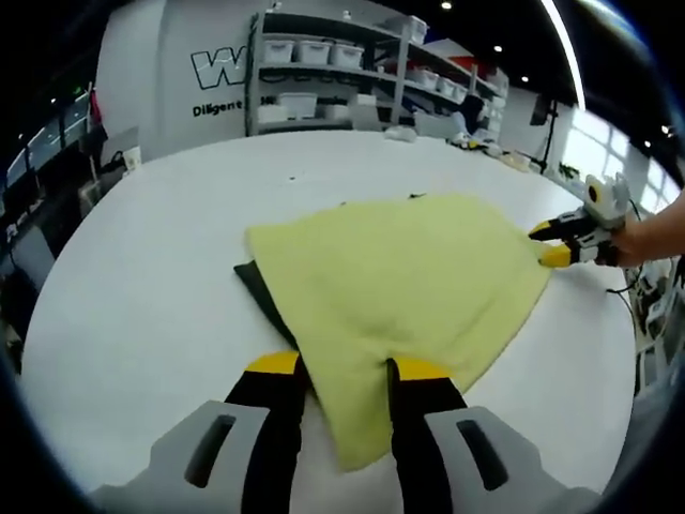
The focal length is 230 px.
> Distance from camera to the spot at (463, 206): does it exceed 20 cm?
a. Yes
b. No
a.
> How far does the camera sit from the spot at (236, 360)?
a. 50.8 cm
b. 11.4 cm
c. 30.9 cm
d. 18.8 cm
b.
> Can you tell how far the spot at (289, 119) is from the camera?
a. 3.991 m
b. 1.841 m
b.
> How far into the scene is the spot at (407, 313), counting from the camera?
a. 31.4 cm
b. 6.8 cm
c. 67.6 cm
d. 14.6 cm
d.
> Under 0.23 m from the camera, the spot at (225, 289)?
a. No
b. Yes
b.
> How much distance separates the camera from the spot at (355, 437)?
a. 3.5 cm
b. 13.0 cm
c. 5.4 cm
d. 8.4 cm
d.
